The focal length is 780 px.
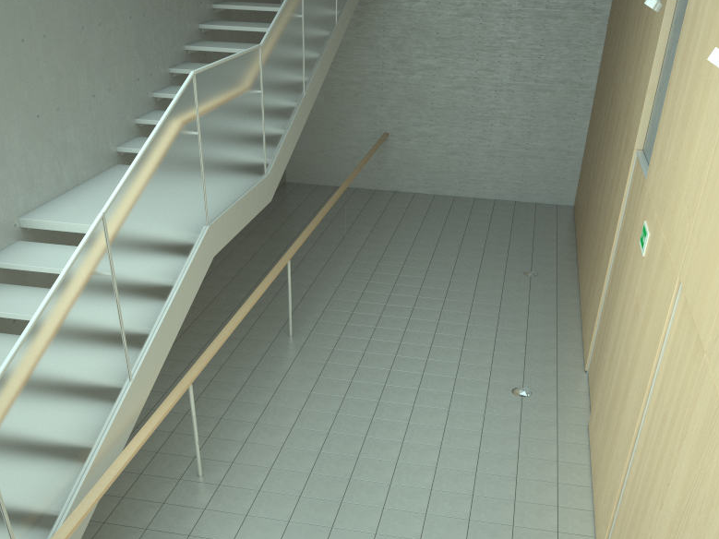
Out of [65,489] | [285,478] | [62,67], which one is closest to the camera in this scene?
[65,489]

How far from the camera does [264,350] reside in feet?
26.7

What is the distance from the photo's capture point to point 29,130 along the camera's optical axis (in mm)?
6758

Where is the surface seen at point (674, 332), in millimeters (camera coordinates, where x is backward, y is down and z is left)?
(-4332, 332, -1695)

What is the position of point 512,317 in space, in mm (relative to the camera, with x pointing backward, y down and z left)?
(-9105, 525, -1723)

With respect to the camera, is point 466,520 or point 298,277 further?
point 298,277

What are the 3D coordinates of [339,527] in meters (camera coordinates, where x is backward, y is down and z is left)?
(-5.40, 1.79, 0.15)

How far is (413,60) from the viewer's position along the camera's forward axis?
43.2 ft

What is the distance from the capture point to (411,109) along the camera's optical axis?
527 inches

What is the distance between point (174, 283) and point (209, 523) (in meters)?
1.70

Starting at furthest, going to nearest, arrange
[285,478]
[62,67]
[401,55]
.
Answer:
[401,55]
[62,67]
[285,478]

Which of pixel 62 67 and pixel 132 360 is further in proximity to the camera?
pixel 62 67

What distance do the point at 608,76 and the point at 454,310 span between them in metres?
3.76

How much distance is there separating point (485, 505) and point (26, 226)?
4197 millimetres

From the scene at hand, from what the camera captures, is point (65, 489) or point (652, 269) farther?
point (652, 269)

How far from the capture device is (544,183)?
43.7 ft

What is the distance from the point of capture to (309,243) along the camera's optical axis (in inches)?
444

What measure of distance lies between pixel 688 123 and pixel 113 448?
3884 mm

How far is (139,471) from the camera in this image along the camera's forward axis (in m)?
6.02

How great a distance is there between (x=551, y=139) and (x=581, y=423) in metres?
7.00

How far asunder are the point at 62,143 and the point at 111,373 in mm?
3089

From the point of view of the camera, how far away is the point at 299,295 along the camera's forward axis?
9.52 meters

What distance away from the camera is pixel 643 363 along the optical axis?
15.9 ft
